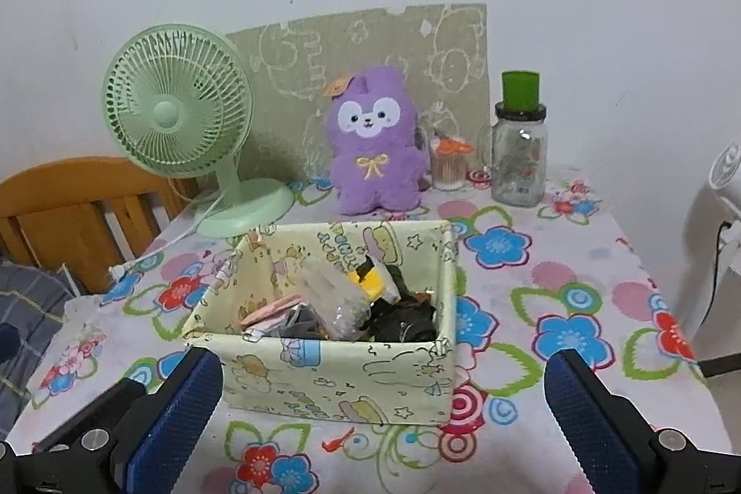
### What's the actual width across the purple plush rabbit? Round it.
0.12 meters

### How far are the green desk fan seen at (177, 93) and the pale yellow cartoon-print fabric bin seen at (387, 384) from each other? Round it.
0.41 meters

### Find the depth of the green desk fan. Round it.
0.43 meters

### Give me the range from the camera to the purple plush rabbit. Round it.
0.57 meters

